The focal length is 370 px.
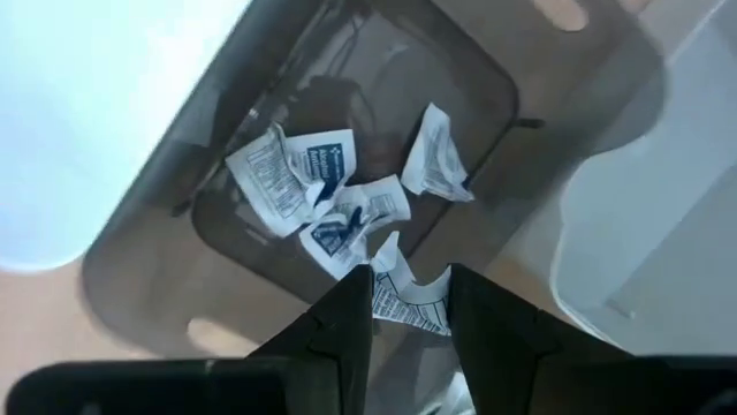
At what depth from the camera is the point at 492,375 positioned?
0.074 m

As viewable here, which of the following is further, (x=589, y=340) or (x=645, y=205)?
(x=645, y=205)

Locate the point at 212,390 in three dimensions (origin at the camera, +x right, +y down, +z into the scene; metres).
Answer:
(-0.015, 0.017, 0.035)

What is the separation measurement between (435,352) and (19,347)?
0.787 ft

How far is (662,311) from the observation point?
0.238m

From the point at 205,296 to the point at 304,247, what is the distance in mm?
64

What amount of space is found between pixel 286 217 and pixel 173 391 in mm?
153

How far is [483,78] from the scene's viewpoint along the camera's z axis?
0.674ft

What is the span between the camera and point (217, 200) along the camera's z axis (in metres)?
0.200

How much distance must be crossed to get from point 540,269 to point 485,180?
0.234 feet

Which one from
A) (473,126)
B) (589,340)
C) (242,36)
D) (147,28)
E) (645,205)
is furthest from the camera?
(645,205)

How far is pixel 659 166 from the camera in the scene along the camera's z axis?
0.237 metres

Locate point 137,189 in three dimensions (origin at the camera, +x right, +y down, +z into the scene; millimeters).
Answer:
(-78, -7, 123)

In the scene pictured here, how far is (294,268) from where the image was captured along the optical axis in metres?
0.217

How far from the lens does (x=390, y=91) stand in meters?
0.200

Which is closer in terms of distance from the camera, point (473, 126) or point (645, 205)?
point (473, 126)

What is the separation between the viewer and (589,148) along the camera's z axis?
0.561 feet
